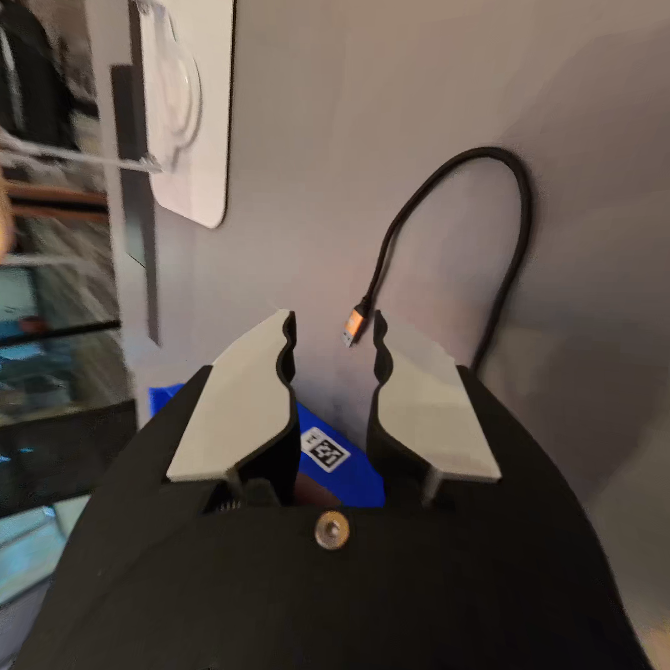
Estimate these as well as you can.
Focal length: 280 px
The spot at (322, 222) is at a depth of 219 millimeters.
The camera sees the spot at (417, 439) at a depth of 69 millimeters.
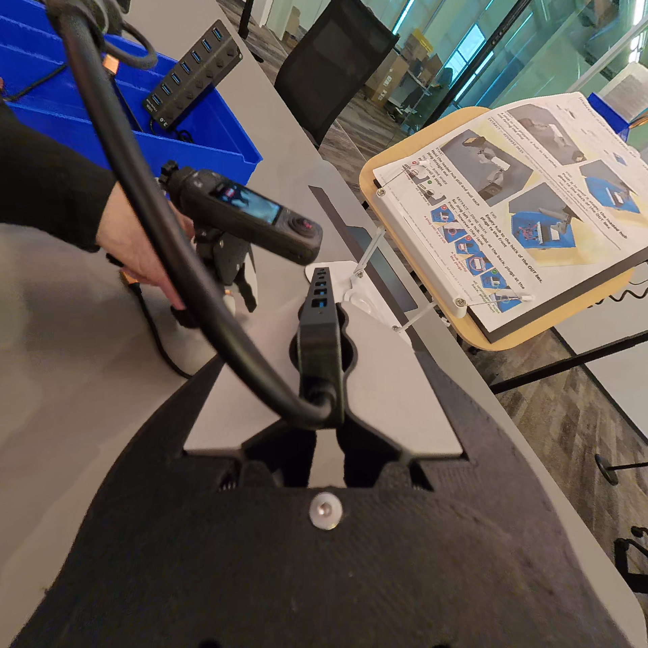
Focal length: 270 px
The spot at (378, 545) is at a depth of 45 millimeters.
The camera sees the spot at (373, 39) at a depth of 1007 millimeters.
